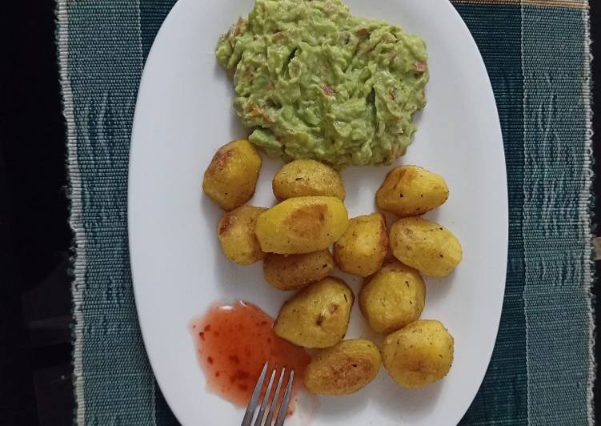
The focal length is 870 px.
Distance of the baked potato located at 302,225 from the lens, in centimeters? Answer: approximately 49.6 centimetres
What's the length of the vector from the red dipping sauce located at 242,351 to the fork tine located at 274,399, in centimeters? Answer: approximately 3.6 centimetres
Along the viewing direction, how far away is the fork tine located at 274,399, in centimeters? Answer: approximately 53.9 centimetres
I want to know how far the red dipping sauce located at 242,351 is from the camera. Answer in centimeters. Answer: approximately 54.3 centimetres
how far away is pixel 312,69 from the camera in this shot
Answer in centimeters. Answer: approximately 51.7 centimetres
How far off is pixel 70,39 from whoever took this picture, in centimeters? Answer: approximately 55.9 centimetres
